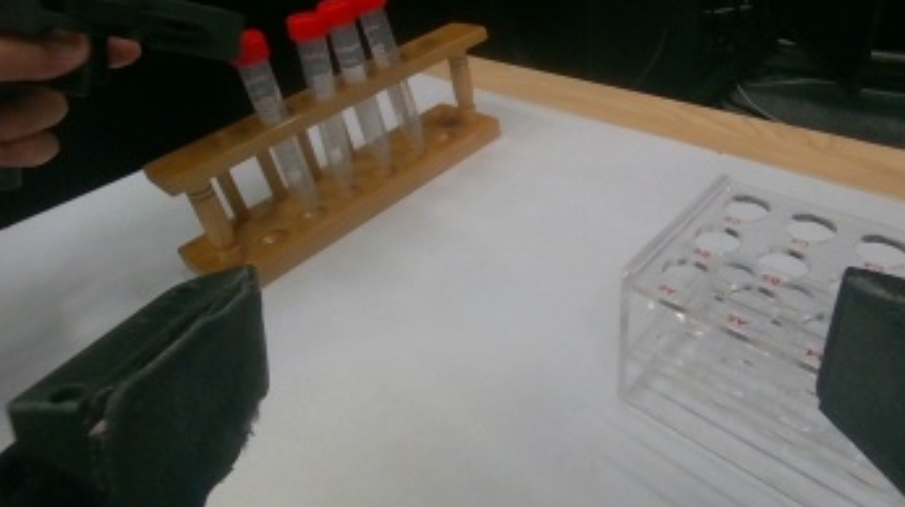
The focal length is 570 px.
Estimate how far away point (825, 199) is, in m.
0.331
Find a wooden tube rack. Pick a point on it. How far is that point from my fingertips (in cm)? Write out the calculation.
Where the fingertips would meet: at (527, 288), depth ≈ 11.2 cm
Wooden tube rack: at (265, 236), depth ≈ 36.1 cm
Forward = object depth − fingertip depth = 36.1 − 11.2 = 24.9 cm
Right of the fingertips ≈ -14.7 cm
Down from the fingertips ≈ -1.8 cm
Straight-line distance = √(forward² + right² + down²) = √(24.9² + (-14.7)² + (-1.8)²) = 29.0 cm
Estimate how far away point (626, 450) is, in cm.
22.8
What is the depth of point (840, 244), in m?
0.201
